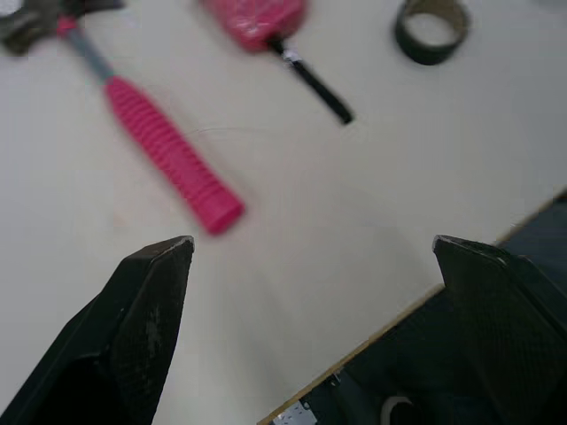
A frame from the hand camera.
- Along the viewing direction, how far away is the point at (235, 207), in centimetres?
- 17.7 cm.
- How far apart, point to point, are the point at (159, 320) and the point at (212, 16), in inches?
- About 7.9 in.
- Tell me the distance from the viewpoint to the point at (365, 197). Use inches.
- 7.3 in, roughly.
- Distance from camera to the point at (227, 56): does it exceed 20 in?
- Nope
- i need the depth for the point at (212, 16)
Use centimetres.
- 21.2 cm.
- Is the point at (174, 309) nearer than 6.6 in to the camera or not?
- Yep
